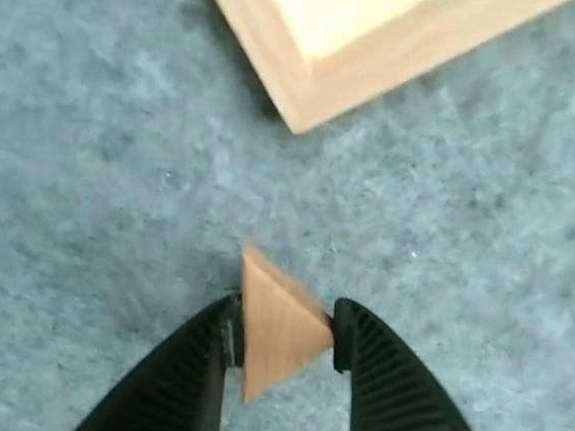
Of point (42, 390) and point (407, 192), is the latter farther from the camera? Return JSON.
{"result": false}
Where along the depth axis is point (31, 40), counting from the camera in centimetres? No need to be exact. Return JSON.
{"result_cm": 10}
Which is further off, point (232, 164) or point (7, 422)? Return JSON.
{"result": "point (7, 422)"}
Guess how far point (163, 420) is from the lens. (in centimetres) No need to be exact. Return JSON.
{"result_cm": 8}
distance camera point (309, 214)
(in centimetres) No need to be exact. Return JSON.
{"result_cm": 12}
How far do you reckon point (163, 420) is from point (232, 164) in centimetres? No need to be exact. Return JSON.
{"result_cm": 6}
